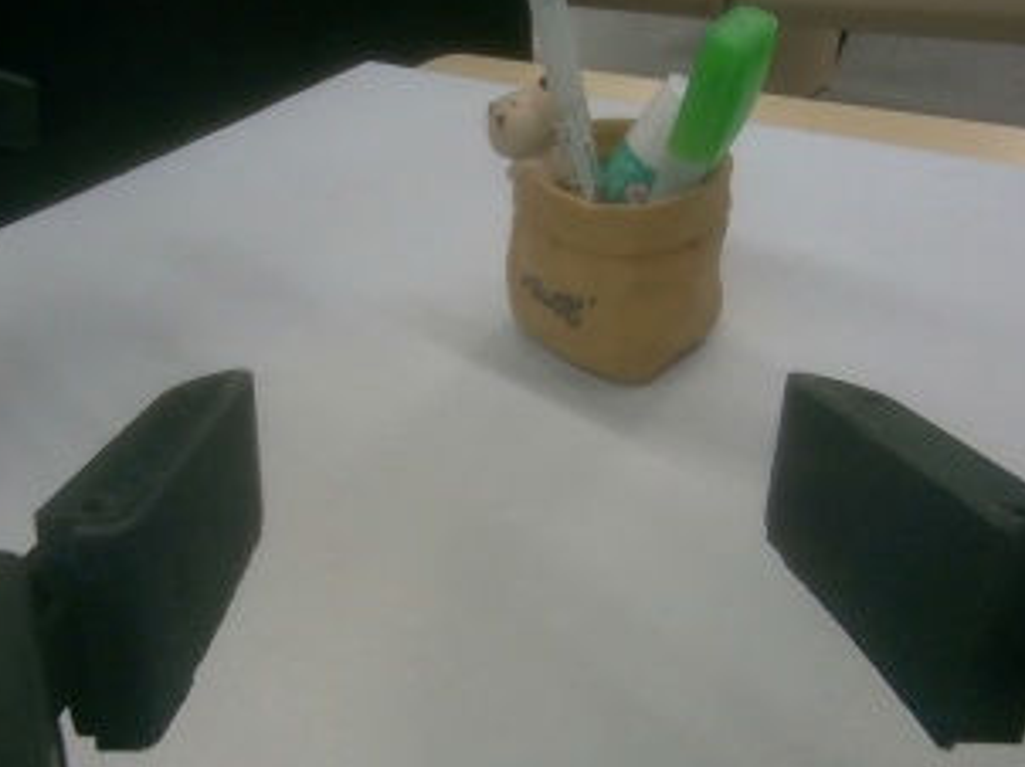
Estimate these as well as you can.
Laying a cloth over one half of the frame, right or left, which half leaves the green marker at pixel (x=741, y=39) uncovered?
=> left
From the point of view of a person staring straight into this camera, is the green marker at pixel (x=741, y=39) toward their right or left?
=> left
